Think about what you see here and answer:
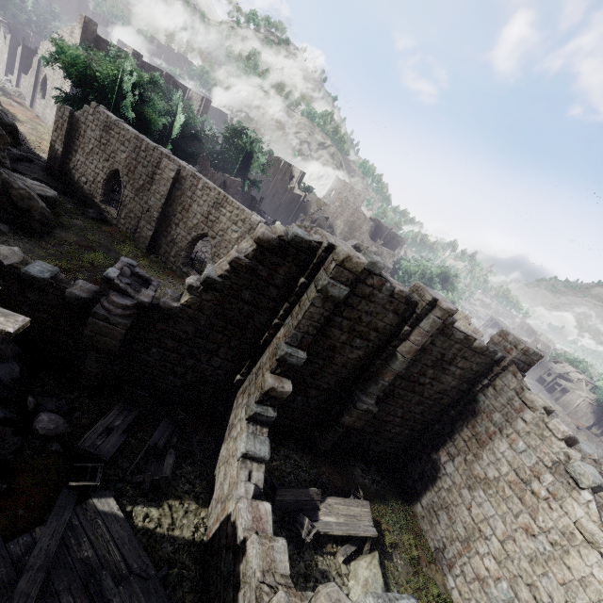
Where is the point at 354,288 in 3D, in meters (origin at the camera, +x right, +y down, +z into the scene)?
(1.78, -0.43, 10.09)

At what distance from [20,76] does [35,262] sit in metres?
52.3

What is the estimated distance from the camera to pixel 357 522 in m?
10.2

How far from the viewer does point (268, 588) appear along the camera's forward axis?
5.30 metres

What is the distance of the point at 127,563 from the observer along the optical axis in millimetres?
6695

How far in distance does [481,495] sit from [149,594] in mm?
11058

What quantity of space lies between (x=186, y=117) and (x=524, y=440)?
41756 millimetres

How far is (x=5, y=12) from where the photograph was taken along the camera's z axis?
51906mm

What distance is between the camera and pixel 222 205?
18.9 m

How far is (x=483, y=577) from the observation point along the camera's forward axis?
33.2 feet

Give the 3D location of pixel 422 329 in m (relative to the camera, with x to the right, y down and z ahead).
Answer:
(4.28, 0.98, 10.66)

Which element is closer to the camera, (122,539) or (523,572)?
(122,539)

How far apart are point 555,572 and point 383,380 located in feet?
23.0

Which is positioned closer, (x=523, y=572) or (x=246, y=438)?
(x=246, y=438)

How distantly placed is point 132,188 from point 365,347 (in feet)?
64.3

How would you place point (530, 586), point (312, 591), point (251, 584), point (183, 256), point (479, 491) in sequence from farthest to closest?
point (183, 256), point (479, 491), point (530, 586), point (312, 591), point (251, 584)

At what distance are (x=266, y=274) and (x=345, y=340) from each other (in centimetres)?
390

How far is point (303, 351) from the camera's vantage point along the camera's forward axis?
368 inches

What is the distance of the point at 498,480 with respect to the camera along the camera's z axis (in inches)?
430

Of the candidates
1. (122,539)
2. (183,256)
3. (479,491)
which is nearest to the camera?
(122,539)

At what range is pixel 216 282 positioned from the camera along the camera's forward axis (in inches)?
361

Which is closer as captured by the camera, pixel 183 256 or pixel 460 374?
pixel 460 374

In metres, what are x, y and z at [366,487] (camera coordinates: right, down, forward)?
(2.78, 8.03, 13.01)
